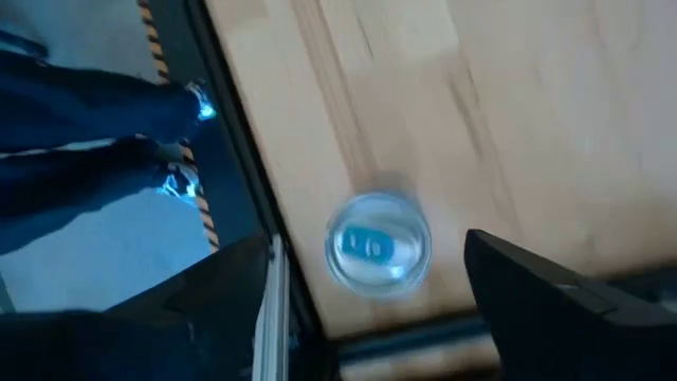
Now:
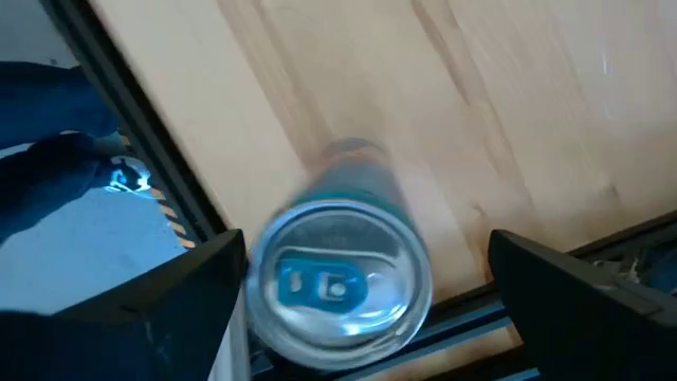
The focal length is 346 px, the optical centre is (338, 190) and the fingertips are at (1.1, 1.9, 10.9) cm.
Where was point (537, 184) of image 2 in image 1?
[532, 229]
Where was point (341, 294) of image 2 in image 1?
[377, 253]
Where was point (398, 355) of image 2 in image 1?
[403, 349]
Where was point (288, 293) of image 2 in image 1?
[348, 246]
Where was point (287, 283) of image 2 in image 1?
[347, 240]
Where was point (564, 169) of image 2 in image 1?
[553, 220]
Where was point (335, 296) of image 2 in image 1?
[374, 253]
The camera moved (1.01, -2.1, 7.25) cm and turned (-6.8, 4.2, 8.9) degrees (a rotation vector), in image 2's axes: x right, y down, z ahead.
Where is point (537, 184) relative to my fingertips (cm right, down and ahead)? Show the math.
In image 1: (532, 229)
Lens distortion: small
Corrected for the turn = (532, 229) rotated by (6.8, -4.2, -8.9) degrees = (500, 160)
Shift in x = 500 - 537 = -37 px
Pixels from centre = 500 - 338 = 162 px
Depth = (focal length * move right - pixels from centre * move ahead) / shift = (346 * 1.01 - 162 * 7.25) / (-37) = (349.46 - 1174.5) / (-37) = -825.04 / (-37) = 22.3 cm
Right of the camera = (x - centre x) * depth / focal length = (537 - 338) * 22.3 / 346 = 12.8 cm
Down from the camera = (y - centre y) * depth / focal length = (184 - 190) * 22.3 / 346 = -0.4 cm
From the fingertips = (right, down, depth) - fingertips = (12.8, -0.4, 22.3) - (1.1, 1.9, 10.9) = (11.7, -2.3, 11.4) cm
Would the fingertips close on that exact spot? no
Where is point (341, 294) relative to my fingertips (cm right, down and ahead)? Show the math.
In image 1: (377, 253)
Lens distortion: small
Corrected for the turn = (377, 253) rotated by (6.8, -4.2, -8.9) degrees = (357, 206)
Shift in y = 206 - 294 = -88 px
Pixels from centre = 206 - 190 = 16 px
Depth = (focal length * move down - pixels from centre * move ahead) / shift = (346 * (-2.1) - 16 * 7.25) / (-88) = (-726.6 - 116) / (-88) = -842.6 / (-88) = 9.6 cm
Right of the camera = (x - centre x) * depth / focal length = (341 - 338) * 9.6 / 346 = 0.1 cm
Down from the camera = (y - centre y) * depth / focal length = (294 - 190) * 9.6 / 346 = 2.9 cm
From the fingertips = (right, down, depth) - fingertips = (0.1, 2.9, 9.6) - (1.1, 1.9, 10.9) = (-1.0, 1.0, -1.3) cm
Would the fingertips close on that exact spot? yes
